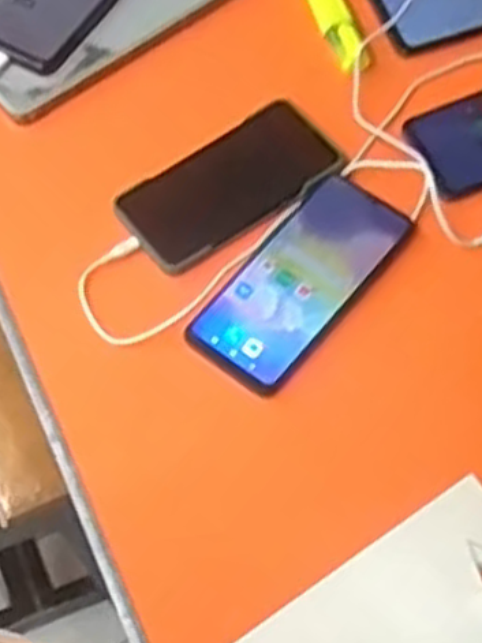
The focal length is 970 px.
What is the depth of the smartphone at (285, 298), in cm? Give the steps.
Edges: (373, 195), (222, 369)
Physical span across the line of sight ≈ 15.5 cm
Span in pixels = sqrt((373 - 222)^2 + (369 - 195)^2) = 230 px
Depth = focal length * physical span / span in pixels = 970 * 15.5 / 230 = 65.4 cm
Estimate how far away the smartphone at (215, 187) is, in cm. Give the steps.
Edges: (139, 243), (319, 130)
Physical span across the line of sight ≈ 15.0 cm
Span in pixels = sqrt((319 - 139)^2 + (243 - 130)^2) = 213 px
Depth = focal length * physical span / span in pixels = 970 * 15.0 / 213 = 68.3 cm
